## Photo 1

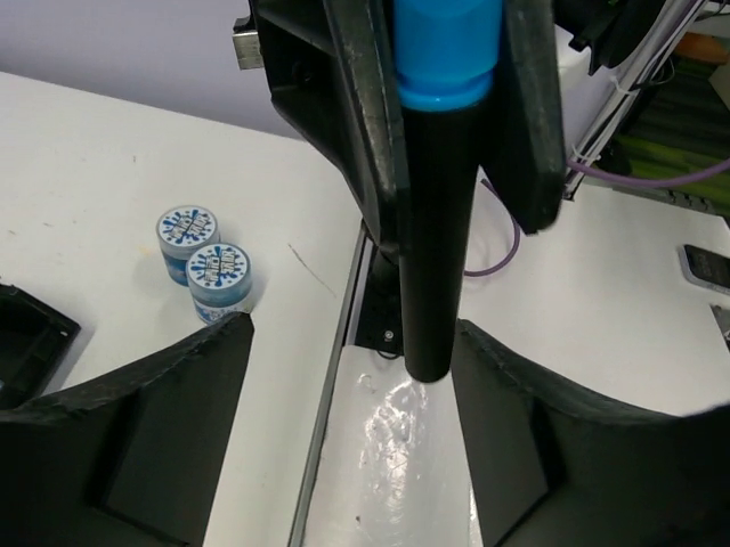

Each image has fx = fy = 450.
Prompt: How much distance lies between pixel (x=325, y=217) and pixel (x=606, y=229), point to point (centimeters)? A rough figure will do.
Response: 44 cm

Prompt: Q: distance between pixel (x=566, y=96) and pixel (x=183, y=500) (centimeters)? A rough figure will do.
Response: 71 cm

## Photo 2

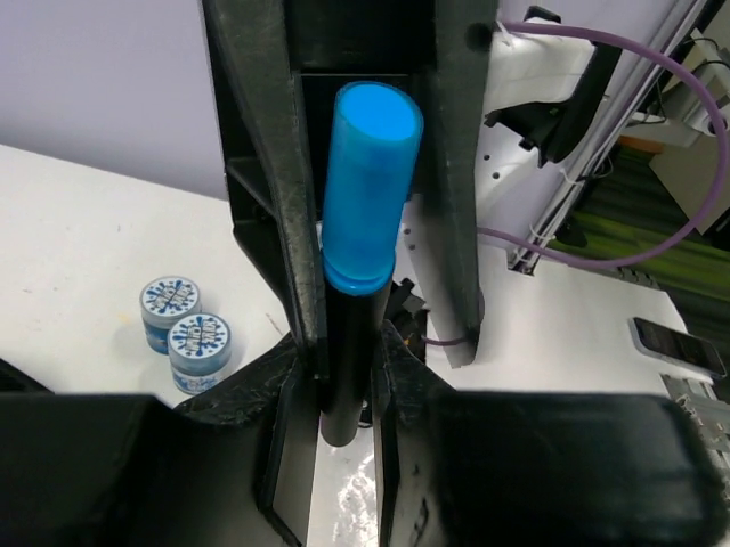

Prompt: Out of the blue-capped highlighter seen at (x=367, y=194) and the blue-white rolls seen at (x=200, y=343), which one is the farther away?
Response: the blue-white rolls

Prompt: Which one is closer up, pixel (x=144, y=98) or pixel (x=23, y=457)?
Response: pixel (x=23, y=457)

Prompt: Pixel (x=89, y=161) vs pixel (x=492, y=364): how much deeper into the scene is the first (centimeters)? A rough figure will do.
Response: 14 cm

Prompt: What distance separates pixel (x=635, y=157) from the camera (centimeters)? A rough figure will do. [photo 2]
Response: 359 cm

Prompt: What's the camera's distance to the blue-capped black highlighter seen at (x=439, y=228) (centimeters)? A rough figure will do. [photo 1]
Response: 8 cm

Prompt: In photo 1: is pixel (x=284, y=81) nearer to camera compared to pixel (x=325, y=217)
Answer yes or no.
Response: yes

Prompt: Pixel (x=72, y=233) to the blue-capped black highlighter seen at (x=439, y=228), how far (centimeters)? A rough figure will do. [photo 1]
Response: 58 cm

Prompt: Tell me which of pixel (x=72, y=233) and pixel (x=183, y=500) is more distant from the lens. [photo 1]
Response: pixel (x=72, y=233)

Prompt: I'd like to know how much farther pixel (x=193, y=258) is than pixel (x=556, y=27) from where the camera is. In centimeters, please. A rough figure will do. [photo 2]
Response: 28 cm

